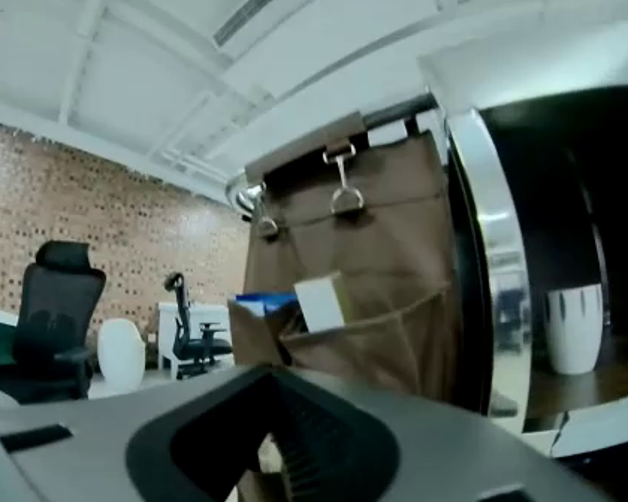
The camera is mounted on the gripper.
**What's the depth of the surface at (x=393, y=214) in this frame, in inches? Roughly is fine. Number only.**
8

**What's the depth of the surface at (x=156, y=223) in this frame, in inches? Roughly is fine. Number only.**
94

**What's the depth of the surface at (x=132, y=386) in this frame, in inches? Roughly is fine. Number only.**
62

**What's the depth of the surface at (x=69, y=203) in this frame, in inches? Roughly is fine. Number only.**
60

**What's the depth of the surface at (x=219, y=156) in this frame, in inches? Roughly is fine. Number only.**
105

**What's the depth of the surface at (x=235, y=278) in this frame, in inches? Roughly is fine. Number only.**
130

